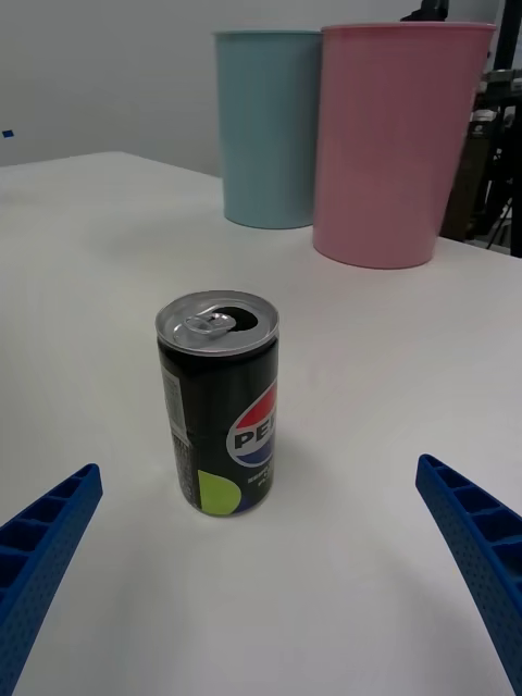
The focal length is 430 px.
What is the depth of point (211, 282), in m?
0.445
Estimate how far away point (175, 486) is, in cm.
23.4
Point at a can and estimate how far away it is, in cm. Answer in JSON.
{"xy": [218, 417], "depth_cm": 17.7}
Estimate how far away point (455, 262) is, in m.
0.493
